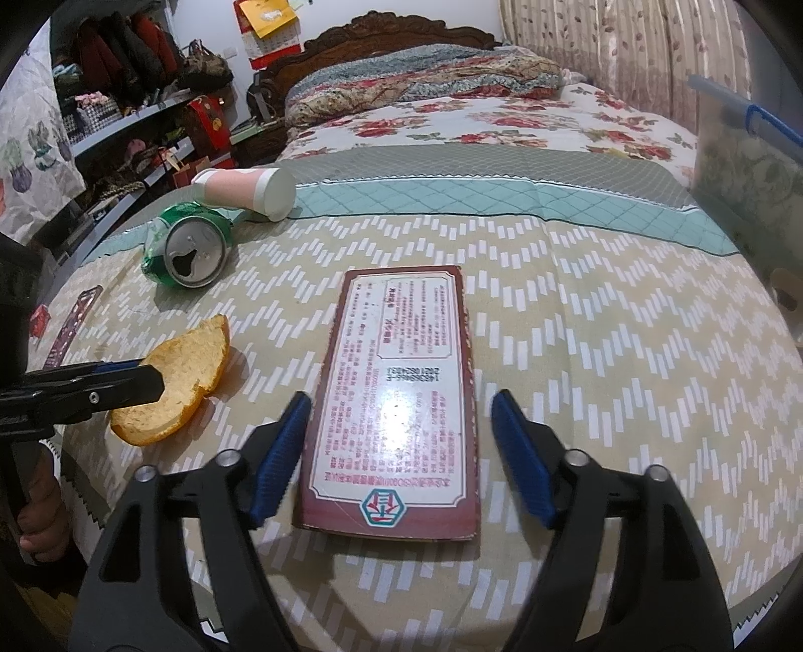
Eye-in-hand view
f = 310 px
How wide should I open the fingers to get around the flat maroon cardboard box?
5.8 cm
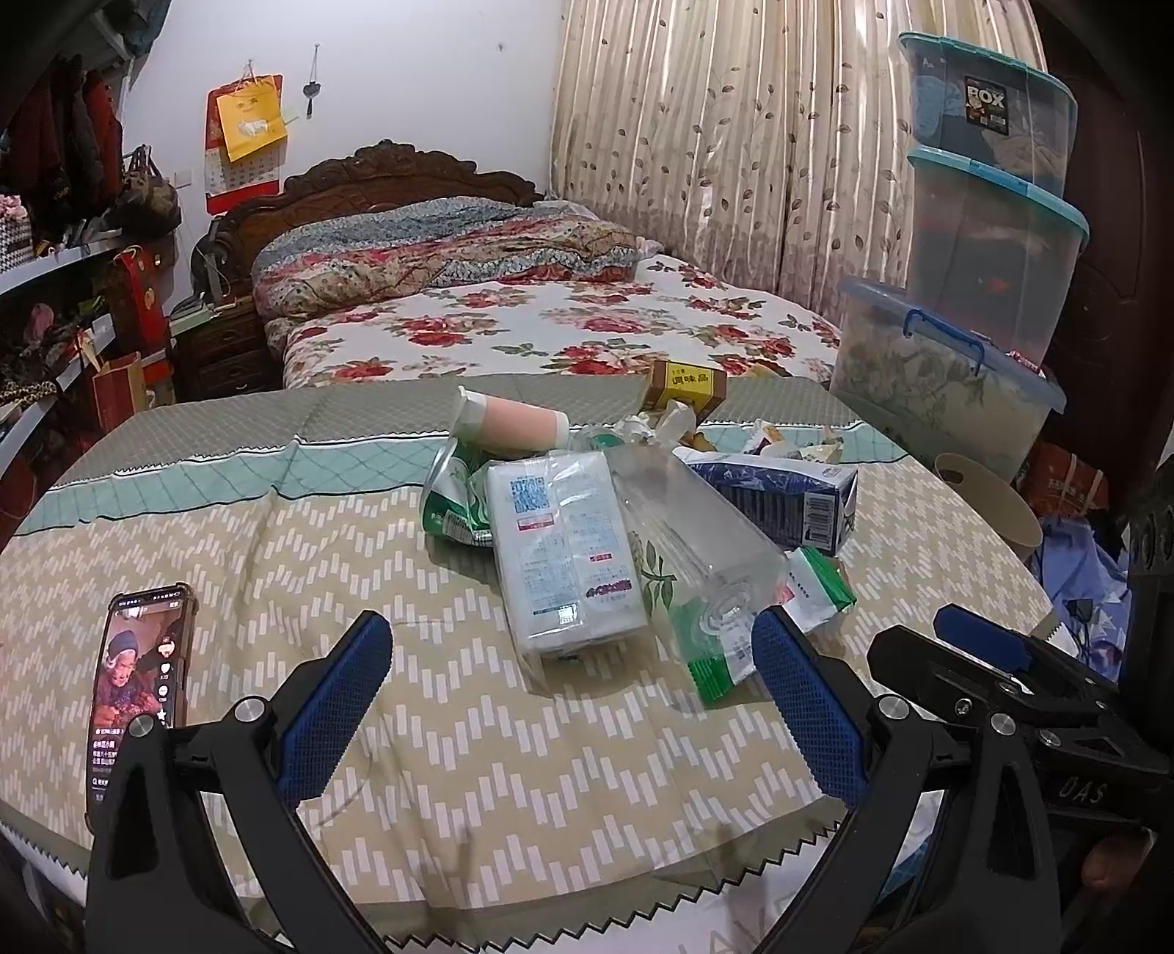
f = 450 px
How wide should I open the fingers to get around the white wipes pack?
6.3 cm
